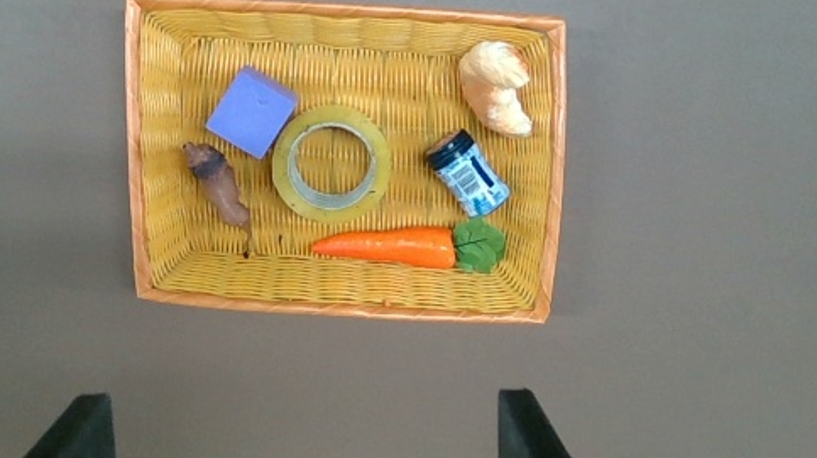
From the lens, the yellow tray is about 23.6 inches away.
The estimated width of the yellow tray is 15.7 inches.
